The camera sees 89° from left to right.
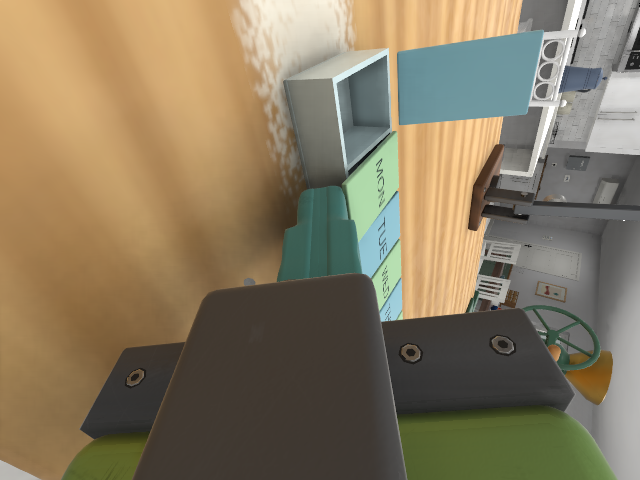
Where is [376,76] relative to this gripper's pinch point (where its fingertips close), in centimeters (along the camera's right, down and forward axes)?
(2.6, -7.0, 0.9)

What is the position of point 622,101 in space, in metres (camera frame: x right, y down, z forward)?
(3.633, -1.663, 3.901)

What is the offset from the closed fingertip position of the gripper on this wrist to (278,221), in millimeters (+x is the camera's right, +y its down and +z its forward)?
(-23, 4, 2)

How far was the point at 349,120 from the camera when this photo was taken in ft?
0.611

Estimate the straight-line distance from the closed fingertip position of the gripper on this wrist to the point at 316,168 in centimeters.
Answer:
2.2

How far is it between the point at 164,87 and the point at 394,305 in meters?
0.207

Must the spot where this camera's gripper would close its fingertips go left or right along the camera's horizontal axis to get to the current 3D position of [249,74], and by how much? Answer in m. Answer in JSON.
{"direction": "left", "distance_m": 0.030}

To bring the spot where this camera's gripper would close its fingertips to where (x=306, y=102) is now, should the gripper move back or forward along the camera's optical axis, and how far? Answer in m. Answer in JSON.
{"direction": "back", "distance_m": 0.018}

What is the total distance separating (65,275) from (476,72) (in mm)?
182

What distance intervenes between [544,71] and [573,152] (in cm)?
624.0

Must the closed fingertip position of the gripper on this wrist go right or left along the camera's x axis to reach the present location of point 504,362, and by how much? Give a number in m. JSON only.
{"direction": "right", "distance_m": 0.032}

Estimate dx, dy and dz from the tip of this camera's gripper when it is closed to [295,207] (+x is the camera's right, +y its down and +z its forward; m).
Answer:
(-0.015, -0.003, 0.010)

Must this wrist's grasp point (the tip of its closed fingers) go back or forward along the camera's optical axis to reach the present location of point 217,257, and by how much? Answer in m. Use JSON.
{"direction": "back", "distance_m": 0.025}

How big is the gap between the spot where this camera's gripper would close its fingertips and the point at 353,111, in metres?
0.068

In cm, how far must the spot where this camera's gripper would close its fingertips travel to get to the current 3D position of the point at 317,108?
4.7

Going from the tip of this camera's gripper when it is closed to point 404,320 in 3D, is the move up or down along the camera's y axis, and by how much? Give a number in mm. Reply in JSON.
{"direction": "down", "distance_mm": 32}

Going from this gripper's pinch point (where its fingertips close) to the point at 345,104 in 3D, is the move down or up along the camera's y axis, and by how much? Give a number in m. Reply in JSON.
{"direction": "up", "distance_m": 0.061}

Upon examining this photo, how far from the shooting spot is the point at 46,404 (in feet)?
0.306

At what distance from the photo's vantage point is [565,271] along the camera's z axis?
7.112m

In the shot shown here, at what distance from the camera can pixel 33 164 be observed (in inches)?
3.11
